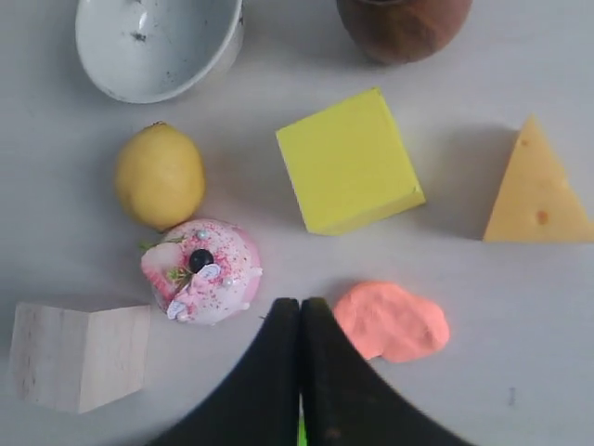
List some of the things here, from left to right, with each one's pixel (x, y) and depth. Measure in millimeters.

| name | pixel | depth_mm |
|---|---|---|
| white wooden block | [81, 357] | 284 |
| white bowl | [135, 51] | 365 |
| yellow lemon | [160, 180] | 293 |
| pink decorated donut | [204, 271] | 279 |
| yellow cube | [349, 167] | 240 |
| brown round pot | [389, 32] | 245 |
| orange cheese wedge | [535, 202] | 233 |

